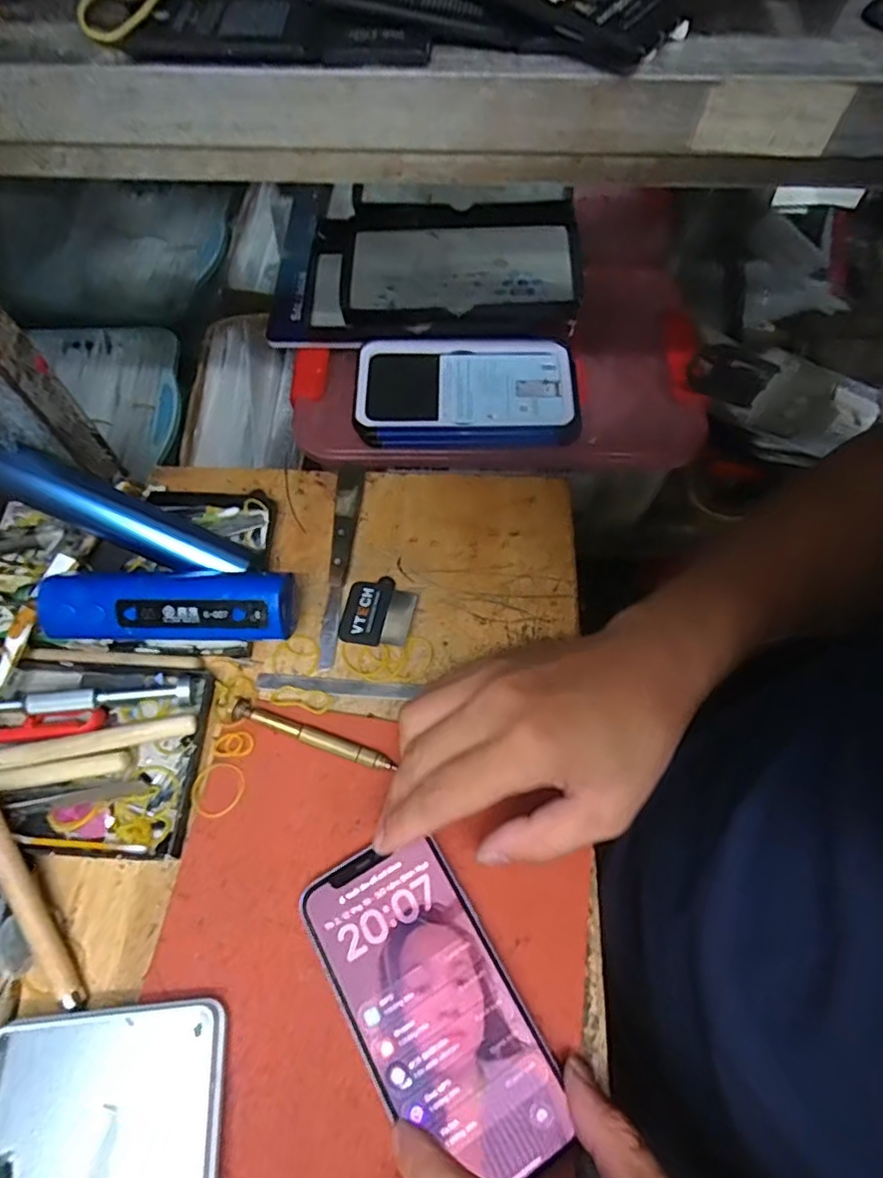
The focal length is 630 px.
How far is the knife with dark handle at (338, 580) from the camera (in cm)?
38.6
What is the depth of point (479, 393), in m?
0.46
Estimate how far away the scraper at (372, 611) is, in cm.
37.7
